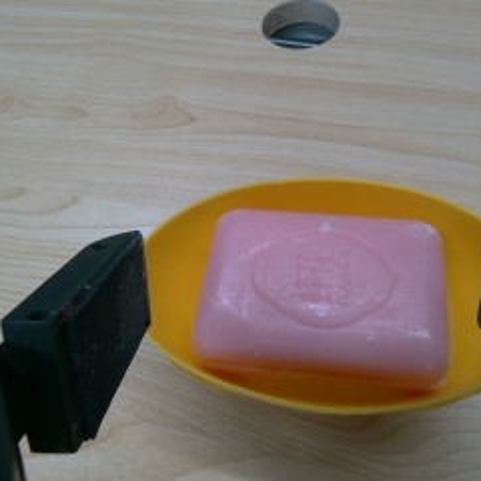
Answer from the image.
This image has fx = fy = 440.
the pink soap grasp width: 5.0 centimetres
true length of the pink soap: 7.5 centimetres
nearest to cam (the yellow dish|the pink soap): The pink soap
